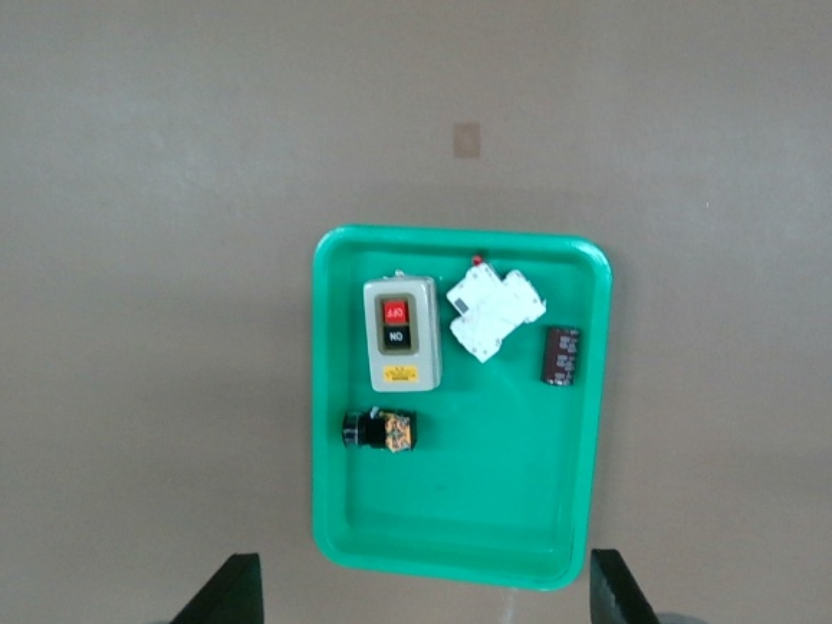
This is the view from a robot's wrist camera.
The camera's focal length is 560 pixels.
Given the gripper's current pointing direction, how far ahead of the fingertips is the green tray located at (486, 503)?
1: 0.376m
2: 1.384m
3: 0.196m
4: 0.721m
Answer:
1
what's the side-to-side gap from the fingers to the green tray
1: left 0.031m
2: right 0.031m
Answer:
2
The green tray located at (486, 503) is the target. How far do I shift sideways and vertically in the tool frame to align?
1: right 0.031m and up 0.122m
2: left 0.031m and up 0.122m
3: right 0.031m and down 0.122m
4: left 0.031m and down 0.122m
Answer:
3
